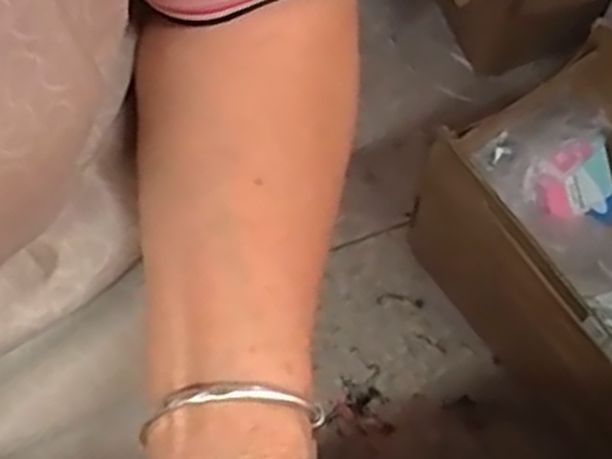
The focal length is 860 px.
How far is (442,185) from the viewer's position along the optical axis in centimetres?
93.2

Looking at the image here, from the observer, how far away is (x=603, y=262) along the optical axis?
2.742 ft

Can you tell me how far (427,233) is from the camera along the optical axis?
107.9 cm

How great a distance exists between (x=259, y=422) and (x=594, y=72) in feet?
2.564

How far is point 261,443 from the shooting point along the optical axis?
25.2 cm

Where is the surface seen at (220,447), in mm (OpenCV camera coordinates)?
(-24, 63, 253)

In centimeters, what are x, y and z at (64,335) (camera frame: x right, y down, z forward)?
(-9.6, 4.3, 35.6)

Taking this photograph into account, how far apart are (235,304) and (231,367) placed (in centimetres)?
2.0

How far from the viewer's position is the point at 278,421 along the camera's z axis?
0.841ft

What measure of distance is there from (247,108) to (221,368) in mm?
92

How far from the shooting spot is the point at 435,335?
1.088m

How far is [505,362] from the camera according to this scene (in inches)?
42.09

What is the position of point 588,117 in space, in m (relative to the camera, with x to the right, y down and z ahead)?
(0.324, -0.128, 0.952)

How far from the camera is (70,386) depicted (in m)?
0.349

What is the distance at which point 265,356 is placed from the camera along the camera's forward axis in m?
0.265

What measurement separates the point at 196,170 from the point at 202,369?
0.068m
